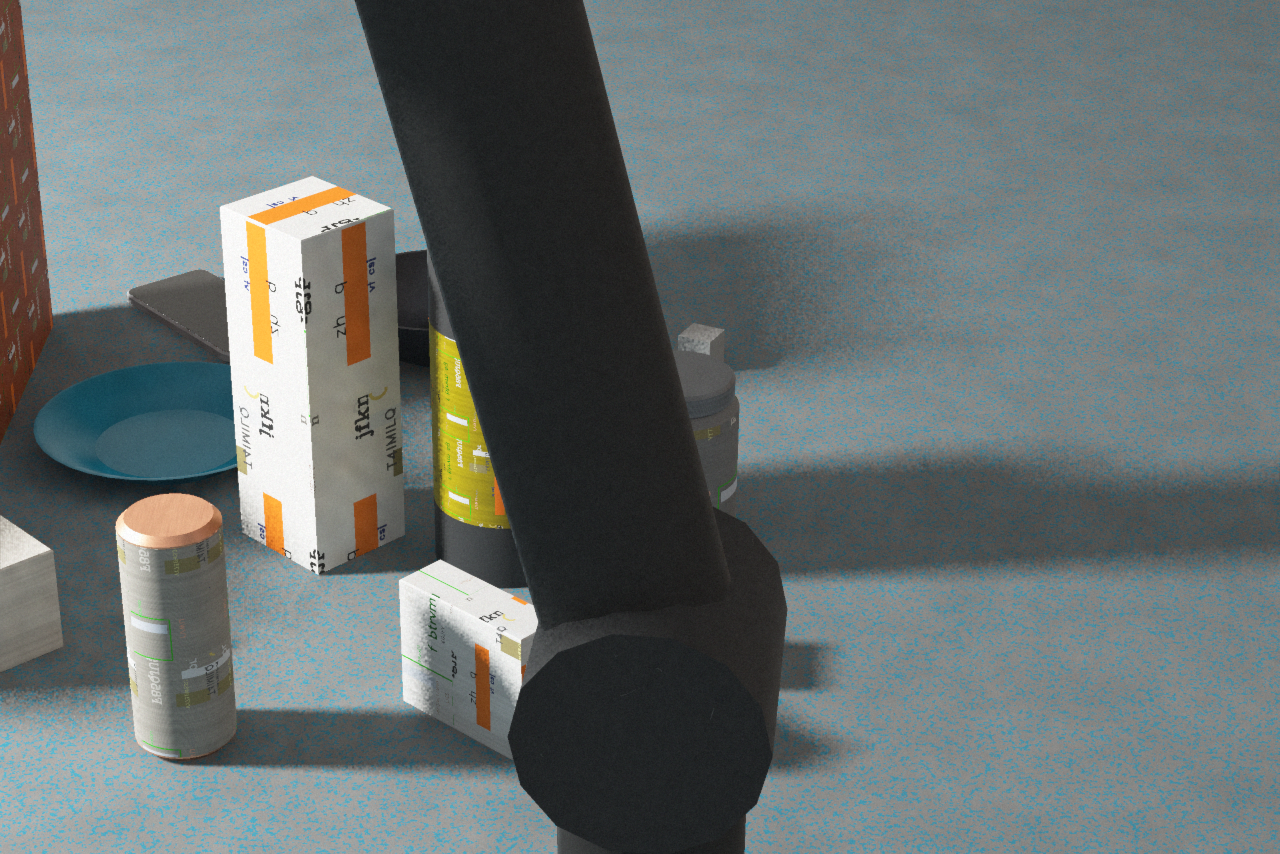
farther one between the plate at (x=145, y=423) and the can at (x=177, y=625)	the plate
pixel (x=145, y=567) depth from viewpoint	1.27 m
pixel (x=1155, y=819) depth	1.29 m
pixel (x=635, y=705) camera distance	1.00 m
